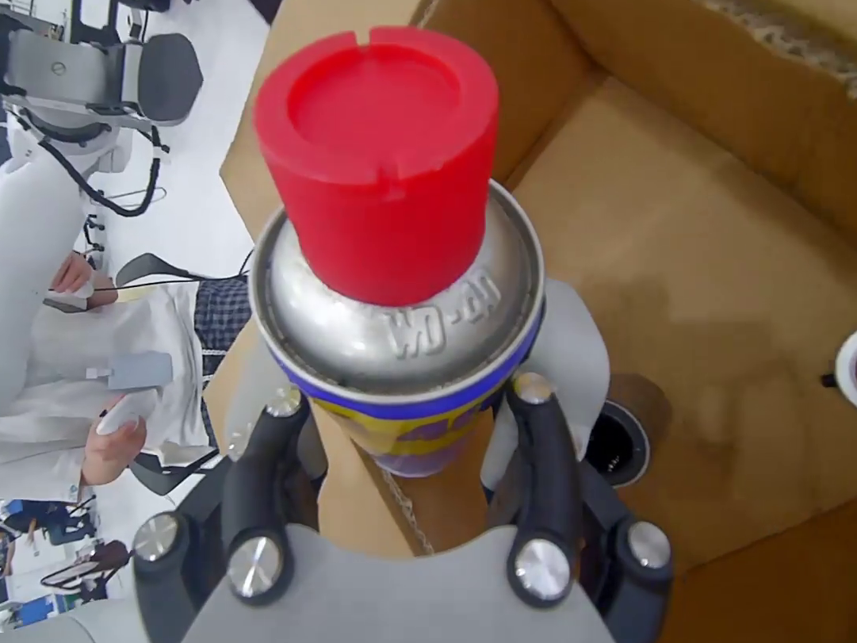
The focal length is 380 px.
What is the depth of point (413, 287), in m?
0.067
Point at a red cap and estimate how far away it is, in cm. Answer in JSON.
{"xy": [377, 139], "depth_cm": 5.2}
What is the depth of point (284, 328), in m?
0.078
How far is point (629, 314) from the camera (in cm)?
24.5
